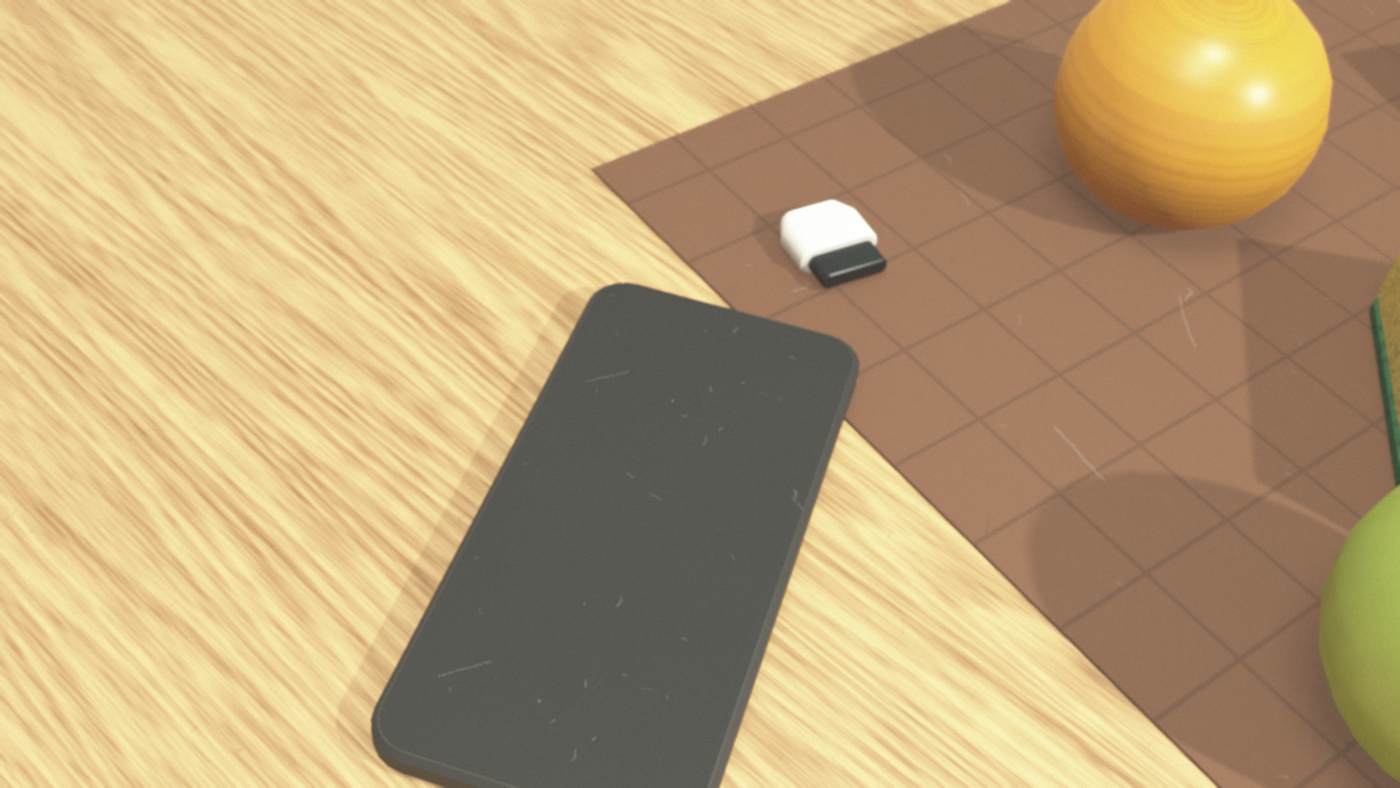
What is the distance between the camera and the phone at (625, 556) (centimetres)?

38.5 cm

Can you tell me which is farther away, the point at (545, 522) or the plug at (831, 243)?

The plug at (831, 243)

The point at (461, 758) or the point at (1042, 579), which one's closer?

The point at (461, 758)

